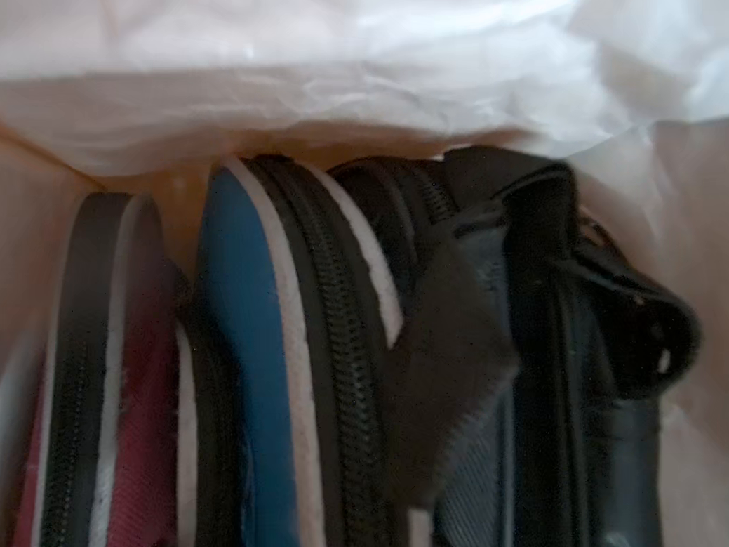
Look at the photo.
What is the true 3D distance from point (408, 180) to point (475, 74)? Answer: roughly 2.7 cm
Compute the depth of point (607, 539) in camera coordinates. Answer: roughly 9.6 cm
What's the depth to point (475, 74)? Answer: roughly 7.9 cm
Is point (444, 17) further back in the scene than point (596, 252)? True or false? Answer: false
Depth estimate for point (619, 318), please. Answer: roughly 10.1 cm
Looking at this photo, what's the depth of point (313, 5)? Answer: roughly 6.0 cm
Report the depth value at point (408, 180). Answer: roughly 10.2 cm
